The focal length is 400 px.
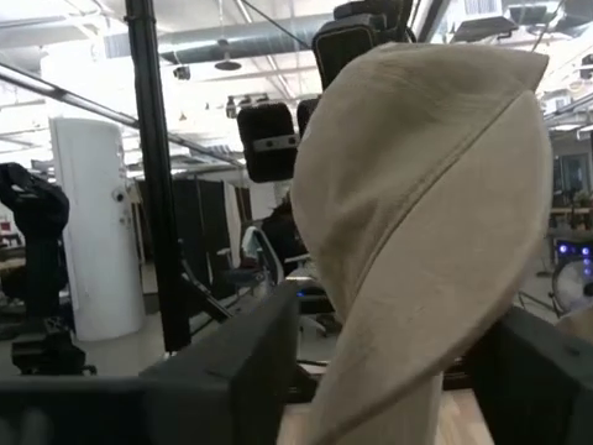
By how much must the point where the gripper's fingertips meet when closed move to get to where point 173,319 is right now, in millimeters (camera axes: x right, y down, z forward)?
(-231, 148, 605)

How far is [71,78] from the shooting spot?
3.88m

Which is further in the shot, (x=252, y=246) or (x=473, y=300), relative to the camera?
(x=252, y=246)

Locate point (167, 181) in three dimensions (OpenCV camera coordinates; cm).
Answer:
(-21.6, -7.0, 70.4)

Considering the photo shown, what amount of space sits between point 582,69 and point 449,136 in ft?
19.08

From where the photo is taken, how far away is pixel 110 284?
423.4 cm

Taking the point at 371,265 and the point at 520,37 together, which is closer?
the point at 371,265

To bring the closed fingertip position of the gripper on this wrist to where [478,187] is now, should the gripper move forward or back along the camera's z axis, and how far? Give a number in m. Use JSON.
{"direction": "back", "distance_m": 0.026}

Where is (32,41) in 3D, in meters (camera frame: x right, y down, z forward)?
(-2.304, -1.592, 3.761)

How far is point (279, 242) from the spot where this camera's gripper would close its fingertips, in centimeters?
340.9

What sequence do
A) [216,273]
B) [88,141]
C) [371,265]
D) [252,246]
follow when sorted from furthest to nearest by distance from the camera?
[216,273] > [88,141] > [252,246] > [371,265]

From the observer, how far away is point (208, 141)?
4969 mm

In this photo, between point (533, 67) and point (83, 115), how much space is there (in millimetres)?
4717

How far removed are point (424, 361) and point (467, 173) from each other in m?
0.04

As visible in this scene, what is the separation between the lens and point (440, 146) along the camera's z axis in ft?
0.29

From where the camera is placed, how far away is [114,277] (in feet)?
13.96

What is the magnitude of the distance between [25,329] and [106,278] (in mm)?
3747

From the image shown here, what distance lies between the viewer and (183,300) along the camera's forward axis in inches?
28.00

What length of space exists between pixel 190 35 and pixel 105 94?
3.848ft

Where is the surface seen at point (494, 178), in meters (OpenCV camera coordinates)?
(0.042, -0.009, 0.080)

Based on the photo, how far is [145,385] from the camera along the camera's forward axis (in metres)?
0.04

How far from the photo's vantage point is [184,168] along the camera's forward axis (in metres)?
5.01

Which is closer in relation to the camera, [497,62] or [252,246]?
[497,62]

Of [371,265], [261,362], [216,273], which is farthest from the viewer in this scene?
[216,273]

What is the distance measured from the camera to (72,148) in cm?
402.7

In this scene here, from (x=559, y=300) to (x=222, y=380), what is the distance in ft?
12.66

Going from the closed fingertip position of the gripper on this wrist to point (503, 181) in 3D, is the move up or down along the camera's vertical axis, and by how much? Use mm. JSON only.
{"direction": "up", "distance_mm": 28}
